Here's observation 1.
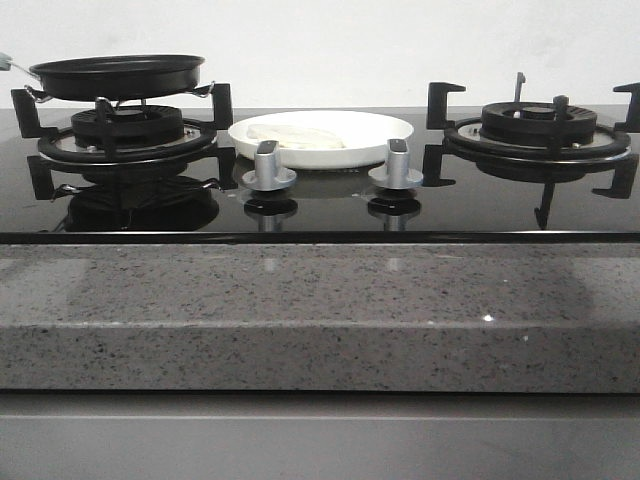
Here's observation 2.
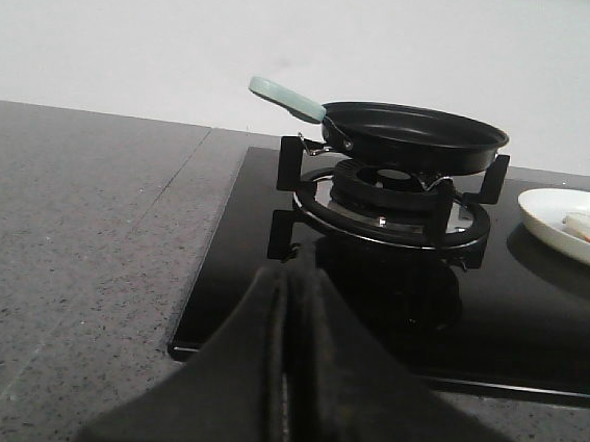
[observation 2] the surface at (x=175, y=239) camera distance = 14.7 inches.
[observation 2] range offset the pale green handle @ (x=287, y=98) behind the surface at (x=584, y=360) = 2.5 inches.
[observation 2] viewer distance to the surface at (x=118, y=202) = 16.7 inches.
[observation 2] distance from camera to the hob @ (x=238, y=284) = 12.7 inches.
